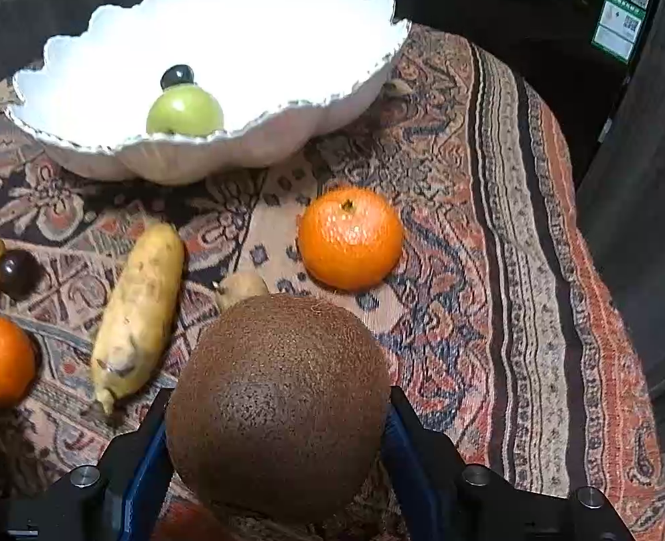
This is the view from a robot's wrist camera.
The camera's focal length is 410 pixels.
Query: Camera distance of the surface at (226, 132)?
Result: Depth: 17.5 centimeters.
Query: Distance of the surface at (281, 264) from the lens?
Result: Roughly 20.5 centimeters from the viewpoint.
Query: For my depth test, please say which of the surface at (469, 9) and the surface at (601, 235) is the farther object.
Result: The surface at (601, 235) lies farther out.
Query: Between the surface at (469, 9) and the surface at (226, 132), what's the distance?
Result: About 38.5 centimeters.
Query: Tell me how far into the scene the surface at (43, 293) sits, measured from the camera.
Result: 18.8 centimeters or so.
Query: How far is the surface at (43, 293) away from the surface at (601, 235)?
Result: Estimated: 59.2 centimeters.
